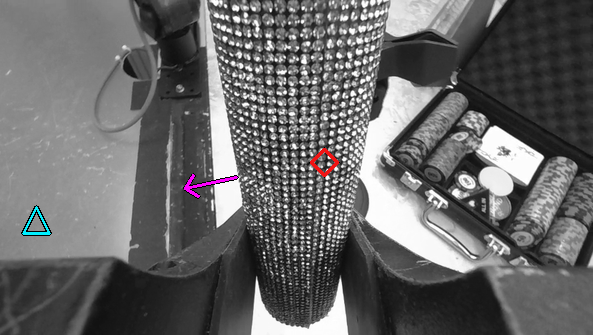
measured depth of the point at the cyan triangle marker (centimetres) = 40.4
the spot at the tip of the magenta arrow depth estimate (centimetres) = 44.5
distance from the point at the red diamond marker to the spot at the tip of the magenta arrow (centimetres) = 40.9
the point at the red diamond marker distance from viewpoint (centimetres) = 7.7
